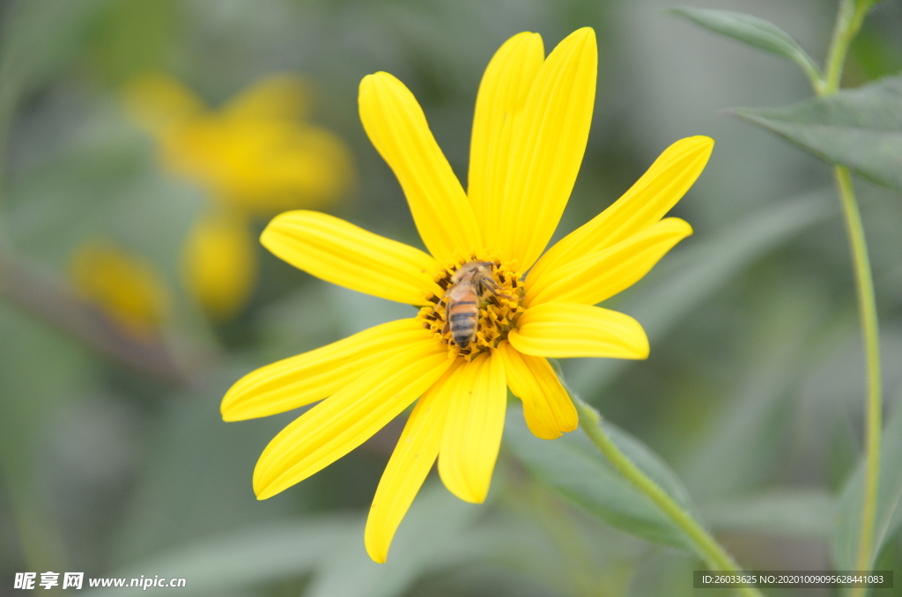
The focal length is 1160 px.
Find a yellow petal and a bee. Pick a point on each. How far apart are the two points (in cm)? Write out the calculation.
Yellow petal: at (550, 146), depth ≈ 16.6 cm
Bee: at (469, 299), depth ≈ 17.0 cm
Difference across the image ≈ 2.5 cm
Depth difference = 17.0 - 16.6 = 0.4 cm
Total distance = sqrt(difference across the image^2 + depth difference^2) = sqrt(2.5^2 + 0.4^2) = 2.5 cm
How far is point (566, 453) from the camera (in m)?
0.182
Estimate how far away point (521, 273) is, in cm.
17.9
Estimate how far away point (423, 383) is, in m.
0.169
